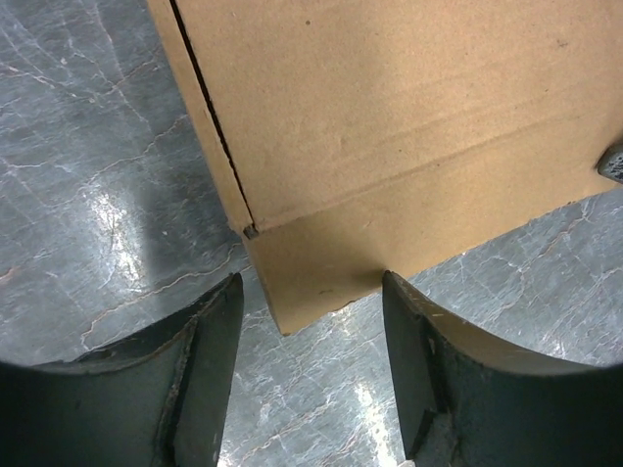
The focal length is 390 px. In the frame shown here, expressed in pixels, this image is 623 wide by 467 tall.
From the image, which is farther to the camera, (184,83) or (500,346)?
(184,83)

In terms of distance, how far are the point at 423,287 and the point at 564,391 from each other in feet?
0.499

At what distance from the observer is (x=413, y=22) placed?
116mm

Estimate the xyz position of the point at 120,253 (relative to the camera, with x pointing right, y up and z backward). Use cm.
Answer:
(-7.4, -0.8, -15.0)

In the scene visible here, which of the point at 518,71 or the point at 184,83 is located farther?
the point at 518,71

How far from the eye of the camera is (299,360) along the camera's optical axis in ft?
0.591

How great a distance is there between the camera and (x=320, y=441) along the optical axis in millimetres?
191

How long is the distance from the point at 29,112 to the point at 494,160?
167 millimetres

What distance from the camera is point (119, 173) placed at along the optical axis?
0.478 feet

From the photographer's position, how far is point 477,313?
20.7cm

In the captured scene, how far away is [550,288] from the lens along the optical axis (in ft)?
0.721

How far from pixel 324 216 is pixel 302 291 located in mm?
29

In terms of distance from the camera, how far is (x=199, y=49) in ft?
0.328

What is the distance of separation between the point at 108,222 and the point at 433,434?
132 mm

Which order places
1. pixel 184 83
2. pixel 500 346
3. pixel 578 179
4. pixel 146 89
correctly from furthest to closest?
pixel 578 179
pixel 146 89
pixel 184 83
pixel 500 346

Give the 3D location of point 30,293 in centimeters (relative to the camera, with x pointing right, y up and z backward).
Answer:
(-10.5, -2.2, -14.3)

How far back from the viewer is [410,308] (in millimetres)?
106

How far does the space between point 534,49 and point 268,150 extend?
0.102 meters

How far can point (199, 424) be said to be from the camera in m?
0.092

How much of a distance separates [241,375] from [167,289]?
5.2 centimetres

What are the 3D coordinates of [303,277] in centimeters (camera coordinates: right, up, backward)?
(-0.3, -1.5, -13.1)

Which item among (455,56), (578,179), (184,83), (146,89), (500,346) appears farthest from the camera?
(578,179)
